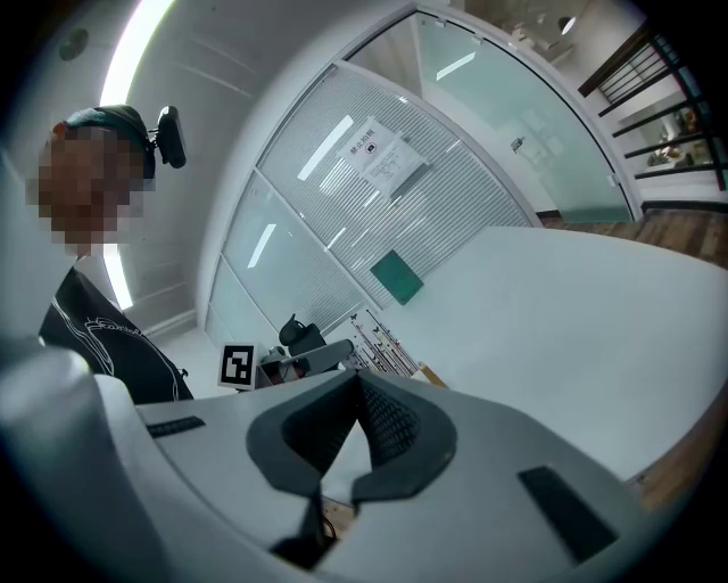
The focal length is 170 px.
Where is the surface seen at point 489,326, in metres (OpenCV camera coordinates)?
(0.238, 0.075, 0.276)

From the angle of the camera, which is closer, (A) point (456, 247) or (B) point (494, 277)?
(B) point (494, 277)

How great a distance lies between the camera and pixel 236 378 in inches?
7.29

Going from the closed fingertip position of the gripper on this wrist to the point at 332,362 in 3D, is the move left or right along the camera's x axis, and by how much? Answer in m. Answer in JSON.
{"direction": "left", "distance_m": 0.036}

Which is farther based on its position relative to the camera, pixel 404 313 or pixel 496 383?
pixel 404 313

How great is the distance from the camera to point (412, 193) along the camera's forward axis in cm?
91.1

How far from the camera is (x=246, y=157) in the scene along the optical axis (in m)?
1.219

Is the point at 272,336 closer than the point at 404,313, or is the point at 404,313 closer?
the point at 404,313

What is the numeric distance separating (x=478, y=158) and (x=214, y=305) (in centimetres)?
335.1

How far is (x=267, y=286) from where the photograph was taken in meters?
1.541

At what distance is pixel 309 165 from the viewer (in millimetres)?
1059

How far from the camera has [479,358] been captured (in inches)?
9.34

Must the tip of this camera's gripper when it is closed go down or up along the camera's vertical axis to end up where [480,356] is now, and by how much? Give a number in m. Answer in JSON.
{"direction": "down", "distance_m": 0.062}

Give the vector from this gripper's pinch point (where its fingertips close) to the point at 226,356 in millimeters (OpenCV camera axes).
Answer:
(-187, 48, 92)

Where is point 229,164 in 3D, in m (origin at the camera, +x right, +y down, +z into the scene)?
(-1.413, -1.292, 1.320)

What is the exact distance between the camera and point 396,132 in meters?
0.811

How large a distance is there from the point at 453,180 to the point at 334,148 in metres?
0.782

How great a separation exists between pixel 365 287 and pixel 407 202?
0.612 metres

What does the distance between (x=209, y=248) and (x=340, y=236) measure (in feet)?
6.343

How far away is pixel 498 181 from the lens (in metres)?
0.717

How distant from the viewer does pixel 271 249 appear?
1.398 m

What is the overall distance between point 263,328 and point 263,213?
4.016ft

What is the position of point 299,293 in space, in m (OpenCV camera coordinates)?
(-0.535, 0.059, 1.417)

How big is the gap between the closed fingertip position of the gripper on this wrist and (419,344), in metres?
0.381

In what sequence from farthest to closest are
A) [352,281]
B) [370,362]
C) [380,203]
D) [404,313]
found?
1. [352,281]
2. [380,203]
3. [404,313]
4. [370,362]

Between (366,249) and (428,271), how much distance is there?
16.29 inches

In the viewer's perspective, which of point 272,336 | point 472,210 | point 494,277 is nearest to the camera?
point 494,277
